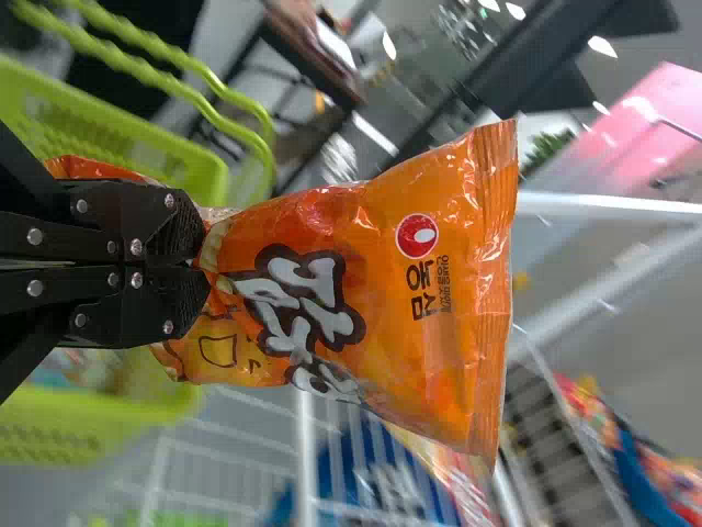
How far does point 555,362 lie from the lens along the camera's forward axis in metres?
1.609

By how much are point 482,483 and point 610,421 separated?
3.528 feet

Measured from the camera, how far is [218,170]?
1.866 ft

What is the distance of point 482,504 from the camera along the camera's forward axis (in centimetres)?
39.5

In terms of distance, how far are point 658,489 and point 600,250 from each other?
905 millimetres

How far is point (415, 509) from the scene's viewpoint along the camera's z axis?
14.62 inches

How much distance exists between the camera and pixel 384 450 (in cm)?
41.0

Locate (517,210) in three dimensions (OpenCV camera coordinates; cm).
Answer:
(13.8, -4.4, 37.0)

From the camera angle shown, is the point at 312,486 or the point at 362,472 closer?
the point at 312,486

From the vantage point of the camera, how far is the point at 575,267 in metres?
1.802

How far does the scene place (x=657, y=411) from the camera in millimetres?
1517

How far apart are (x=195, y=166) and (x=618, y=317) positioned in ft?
4.942

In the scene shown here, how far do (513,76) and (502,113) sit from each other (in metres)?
0.145

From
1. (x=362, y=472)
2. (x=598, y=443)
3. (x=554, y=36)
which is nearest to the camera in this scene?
(x=362, y=472)

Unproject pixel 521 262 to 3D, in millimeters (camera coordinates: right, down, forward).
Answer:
(784, 10, 2044)

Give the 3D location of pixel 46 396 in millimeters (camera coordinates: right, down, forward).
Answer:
(-185, 82, 257)

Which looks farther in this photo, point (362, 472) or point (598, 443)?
point (598, 443)

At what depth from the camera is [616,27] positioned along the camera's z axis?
1.600 meters

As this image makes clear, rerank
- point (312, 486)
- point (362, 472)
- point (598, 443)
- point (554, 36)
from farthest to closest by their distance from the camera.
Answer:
point (554, 36)
point (598, 443)
point (362, 472)
point (312, 486)

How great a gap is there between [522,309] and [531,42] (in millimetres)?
1095

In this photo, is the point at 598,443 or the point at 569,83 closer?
the point at 598,443

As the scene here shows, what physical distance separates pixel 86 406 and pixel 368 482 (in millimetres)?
245

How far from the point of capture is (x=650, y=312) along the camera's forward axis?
4.731ft
